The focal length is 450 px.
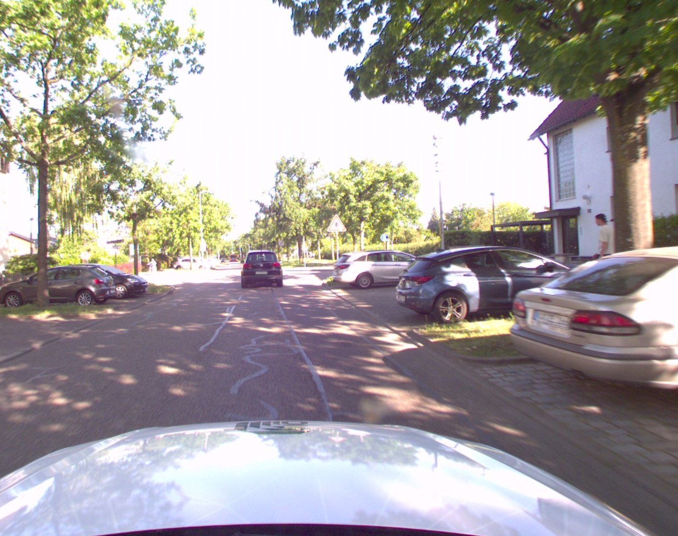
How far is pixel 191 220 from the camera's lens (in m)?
43.9

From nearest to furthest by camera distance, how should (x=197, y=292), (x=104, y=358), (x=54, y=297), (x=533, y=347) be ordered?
(x=533, y=347) < (x=104, y=358) < (x=54, y=297) < (x=197, y=292)

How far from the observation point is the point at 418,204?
142 ft

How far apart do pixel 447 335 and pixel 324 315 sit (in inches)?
152

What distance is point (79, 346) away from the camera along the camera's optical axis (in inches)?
305

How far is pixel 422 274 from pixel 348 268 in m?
8.62

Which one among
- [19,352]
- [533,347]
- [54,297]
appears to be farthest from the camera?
[54,297]

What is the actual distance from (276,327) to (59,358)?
4.04 metres

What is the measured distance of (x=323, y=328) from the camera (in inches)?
360

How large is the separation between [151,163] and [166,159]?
1318 mm

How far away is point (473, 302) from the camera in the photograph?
945cm

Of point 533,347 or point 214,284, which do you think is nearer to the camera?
point 533,347

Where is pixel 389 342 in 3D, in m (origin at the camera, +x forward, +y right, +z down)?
(7.75, 0.75, 1.21)

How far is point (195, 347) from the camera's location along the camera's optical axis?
7.17 metres

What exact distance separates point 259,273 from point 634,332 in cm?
1552

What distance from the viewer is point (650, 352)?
440 centimetres

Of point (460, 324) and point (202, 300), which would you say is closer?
point (460, 324)

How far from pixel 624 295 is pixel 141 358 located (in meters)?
6.05

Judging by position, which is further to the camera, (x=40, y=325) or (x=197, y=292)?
(x=197, y=292)

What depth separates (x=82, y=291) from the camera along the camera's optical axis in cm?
1416

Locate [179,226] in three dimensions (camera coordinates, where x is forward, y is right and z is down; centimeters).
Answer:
(4432, -1674, -420)

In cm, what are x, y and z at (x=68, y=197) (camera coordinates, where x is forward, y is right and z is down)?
(2210, -1469, -376)

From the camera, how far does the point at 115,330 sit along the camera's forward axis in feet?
30.8
